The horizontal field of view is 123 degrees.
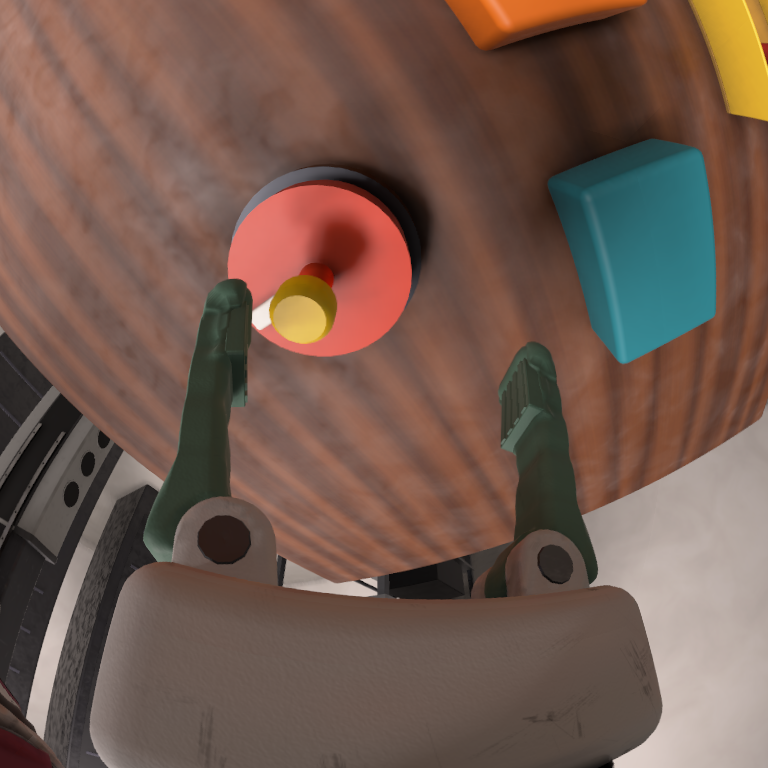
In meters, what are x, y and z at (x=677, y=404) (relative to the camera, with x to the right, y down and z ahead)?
(0.307, 0.021, 0.287)

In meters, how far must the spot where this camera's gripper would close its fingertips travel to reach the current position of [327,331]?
0.028

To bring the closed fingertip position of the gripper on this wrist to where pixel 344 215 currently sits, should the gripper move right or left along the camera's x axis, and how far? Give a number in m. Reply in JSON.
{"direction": "left", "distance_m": 0.019}

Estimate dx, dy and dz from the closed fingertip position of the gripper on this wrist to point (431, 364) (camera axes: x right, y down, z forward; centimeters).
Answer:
(3.3, 0.3, 12.3)

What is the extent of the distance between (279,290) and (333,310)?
0.024 metres

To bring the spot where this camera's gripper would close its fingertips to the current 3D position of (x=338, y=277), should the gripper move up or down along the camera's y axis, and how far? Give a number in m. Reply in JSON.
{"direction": "up", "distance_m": 0.036}

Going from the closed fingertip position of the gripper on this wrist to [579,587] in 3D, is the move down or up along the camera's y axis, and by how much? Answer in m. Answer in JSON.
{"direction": "down", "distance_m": 0.059}

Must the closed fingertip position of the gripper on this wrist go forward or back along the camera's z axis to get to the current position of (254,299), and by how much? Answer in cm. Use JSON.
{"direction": "forward", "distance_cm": 4.5}

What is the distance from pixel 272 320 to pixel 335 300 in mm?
28

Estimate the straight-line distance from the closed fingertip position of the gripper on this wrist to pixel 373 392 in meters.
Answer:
0.142

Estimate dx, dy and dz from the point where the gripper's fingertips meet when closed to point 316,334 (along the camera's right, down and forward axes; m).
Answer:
(-0.029, -0.003, 0.010)

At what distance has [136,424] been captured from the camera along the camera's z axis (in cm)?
30.2

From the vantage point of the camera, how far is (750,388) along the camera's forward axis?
27.4cm

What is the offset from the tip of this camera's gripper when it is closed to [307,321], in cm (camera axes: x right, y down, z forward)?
(-3.2, -0.8, 0.6)

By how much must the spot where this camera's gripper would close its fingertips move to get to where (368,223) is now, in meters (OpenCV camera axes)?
(-0.008, -0.058, 0.021)

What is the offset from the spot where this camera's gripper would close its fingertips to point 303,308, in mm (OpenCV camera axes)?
(-33, -13, 2)

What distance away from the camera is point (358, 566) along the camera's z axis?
19.54 inches

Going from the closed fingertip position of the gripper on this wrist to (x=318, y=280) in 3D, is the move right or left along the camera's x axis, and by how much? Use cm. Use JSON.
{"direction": "left", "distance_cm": 2.8}

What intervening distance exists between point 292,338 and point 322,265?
45 millimetres

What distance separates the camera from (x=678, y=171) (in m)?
0.116
